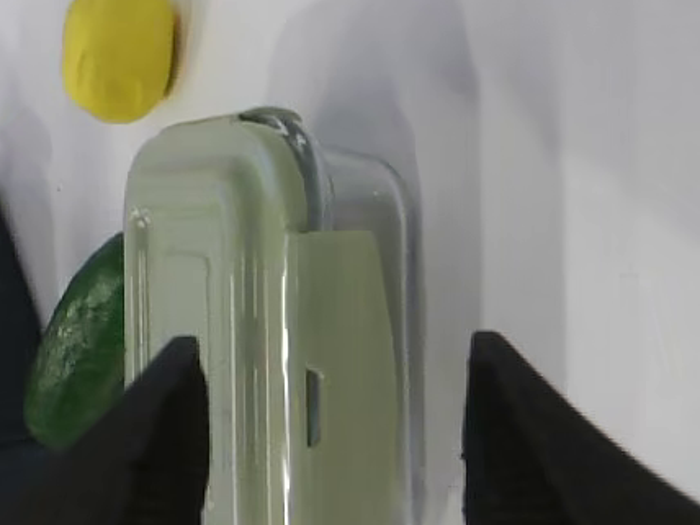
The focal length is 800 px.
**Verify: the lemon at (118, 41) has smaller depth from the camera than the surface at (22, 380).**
yes

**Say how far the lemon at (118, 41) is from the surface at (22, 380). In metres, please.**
0.243 meters

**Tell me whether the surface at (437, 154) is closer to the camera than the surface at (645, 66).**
no

